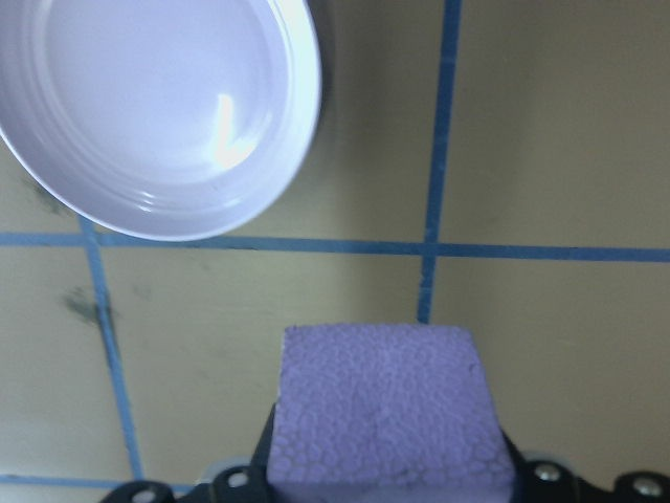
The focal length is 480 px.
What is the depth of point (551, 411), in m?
0.393
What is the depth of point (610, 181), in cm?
31.7
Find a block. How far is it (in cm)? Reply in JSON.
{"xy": [382, 403], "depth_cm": 12.5}
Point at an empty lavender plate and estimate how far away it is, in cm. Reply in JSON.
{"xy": [158, 105], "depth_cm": 30.2}
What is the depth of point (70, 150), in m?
0.308
